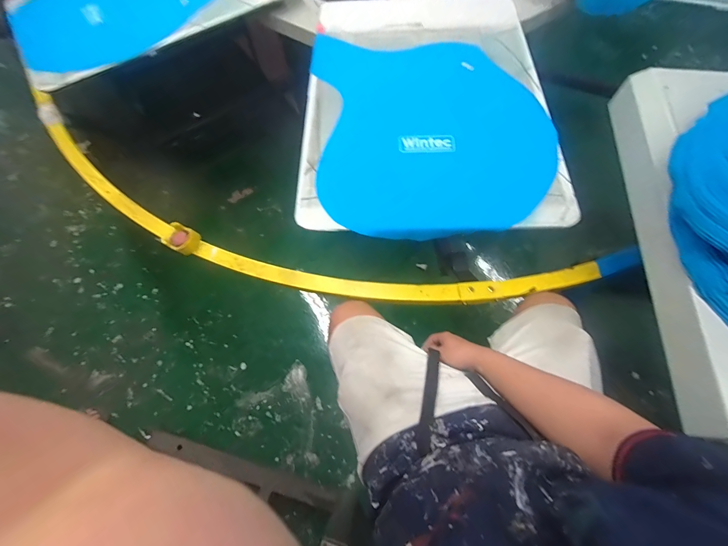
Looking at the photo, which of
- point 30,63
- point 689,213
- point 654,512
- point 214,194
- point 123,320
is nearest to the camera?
point 654,512

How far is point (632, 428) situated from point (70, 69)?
166.4 centimetres

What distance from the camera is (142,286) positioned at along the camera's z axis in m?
1.591

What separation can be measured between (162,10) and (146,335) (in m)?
1.302

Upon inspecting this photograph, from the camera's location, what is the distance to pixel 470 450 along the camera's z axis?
41.5cm

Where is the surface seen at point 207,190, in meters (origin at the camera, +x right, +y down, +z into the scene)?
(-0.865, -0.457, 1.766)

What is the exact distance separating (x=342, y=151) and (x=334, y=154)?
2.2 cm

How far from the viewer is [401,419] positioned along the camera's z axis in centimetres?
53.6

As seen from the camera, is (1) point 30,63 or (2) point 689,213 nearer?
(2) point 689,213

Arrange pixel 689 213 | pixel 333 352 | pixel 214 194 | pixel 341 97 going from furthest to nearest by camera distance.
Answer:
1. pixel 214 194
2. pixel 341 97
3. pixel 333 352
4. pixel 689 213

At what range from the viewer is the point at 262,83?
1953 millimetres

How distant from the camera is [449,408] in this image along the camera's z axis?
0.516 metres

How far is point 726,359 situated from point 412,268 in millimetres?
1111

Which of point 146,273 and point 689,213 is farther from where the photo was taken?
point 146,273

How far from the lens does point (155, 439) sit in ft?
3.559

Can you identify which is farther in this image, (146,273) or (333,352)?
(146,273)

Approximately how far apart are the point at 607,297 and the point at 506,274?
898 mm

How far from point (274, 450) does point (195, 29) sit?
147.9 cm

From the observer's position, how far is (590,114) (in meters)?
1.446

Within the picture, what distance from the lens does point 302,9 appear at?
3.753 ft

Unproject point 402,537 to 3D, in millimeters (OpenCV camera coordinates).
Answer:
(35, 242, 293)

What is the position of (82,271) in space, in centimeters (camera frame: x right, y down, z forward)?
(-146.0, -0.7, 166.4)

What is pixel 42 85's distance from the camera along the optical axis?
0.990m
